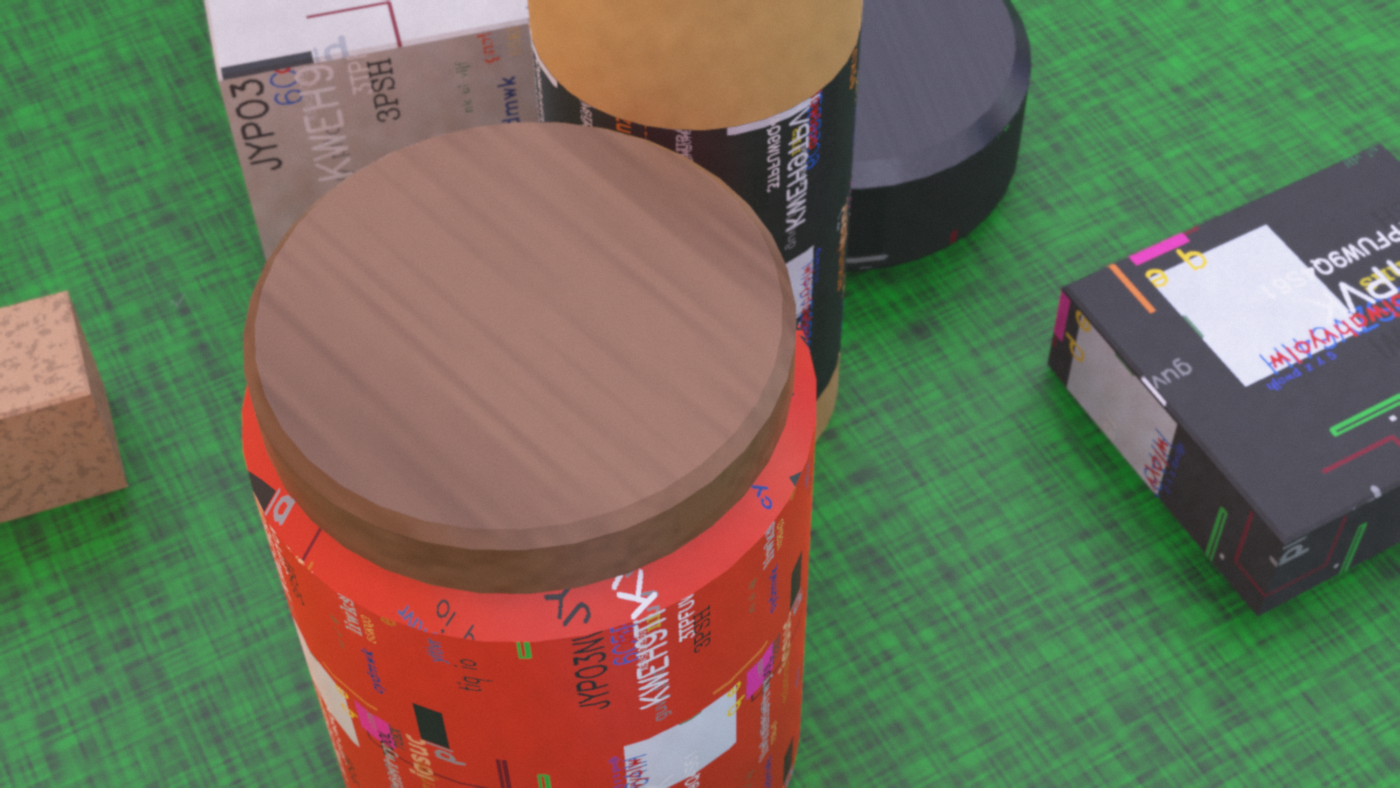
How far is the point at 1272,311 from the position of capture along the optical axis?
0.431 metres

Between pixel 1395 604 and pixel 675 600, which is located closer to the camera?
pixel 675 600

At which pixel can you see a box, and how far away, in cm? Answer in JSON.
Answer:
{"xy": [1258, 376], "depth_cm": 42.0}

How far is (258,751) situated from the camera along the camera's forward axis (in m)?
0.403

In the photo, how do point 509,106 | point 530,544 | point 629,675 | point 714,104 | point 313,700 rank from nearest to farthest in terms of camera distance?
1. point 530,544
2. point 629,675
3. point 714,104
4. point 313,700
5. point 509,106

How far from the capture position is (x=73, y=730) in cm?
40.6

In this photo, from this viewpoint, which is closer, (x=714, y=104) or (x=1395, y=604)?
(x=714, y=104)

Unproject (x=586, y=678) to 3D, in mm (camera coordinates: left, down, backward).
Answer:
(16, 41, -304)

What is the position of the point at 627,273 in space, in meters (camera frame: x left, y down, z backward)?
(0.011, -0.018, -0.309)

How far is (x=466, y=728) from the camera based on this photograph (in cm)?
31.6

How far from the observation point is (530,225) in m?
0.315

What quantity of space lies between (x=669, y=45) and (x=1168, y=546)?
0.524 ft

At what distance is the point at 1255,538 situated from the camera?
1.331 feet

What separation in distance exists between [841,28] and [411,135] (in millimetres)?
123

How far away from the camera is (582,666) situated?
0.988ft

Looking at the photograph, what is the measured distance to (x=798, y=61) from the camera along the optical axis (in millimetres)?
350

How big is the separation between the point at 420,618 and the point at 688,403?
48mm

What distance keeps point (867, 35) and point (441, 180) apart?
0.175m
